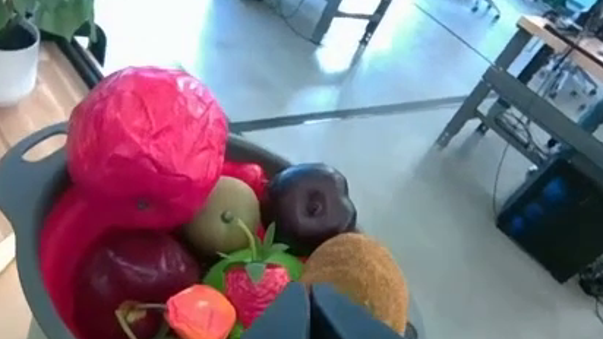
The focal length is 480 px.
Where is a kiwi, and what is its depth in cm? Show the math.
Pixel: (351, 263)
Endpoints: (316, 249), (407, 297)
Span in pixels = sqrt((407 - 316)^2 + (297 - 249)^2) = 103 px
Actual span ≈ 5.0 cm
Depth = focal length * actual span / span in pixels = 480 * 5.0 / 103 = 23.3 cm
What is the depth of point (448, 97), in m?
3.62
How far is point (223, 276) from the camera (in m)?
0.25
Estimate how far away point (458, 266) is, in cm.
222.1
